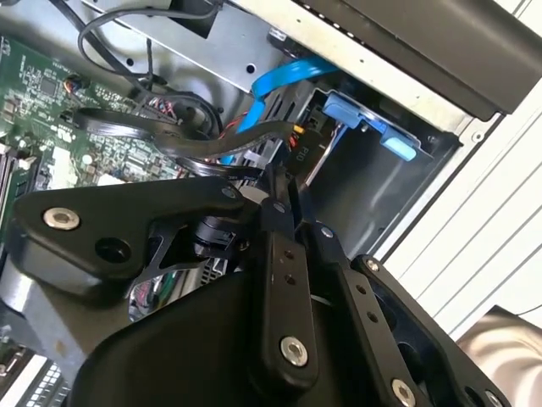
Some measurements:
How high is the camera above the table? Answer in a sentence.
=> It's 30.2cm up.
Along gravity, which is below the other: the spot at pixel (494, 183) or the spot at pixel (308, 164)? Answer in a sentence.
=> The spot at pixel (494, 183) is lower.
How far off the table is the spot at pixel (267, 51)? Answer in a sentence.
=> It's 9.3cm up.
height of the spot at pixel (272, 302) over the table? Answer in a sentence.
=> Its height is 24.5cm.
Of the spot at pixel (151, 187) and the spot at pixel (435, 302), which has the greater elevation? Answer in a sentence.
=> The spot at pixel (151, 187) is higher.
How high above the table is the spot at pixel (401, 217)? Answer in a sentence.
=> It's 15.8cm up.
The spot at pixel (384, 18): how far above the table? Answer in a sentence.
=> Its height is 16.3cm.
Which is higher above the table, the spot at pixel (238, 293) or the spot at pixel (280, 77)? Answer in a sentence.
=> The spot at pixel (238, 293) is higher.
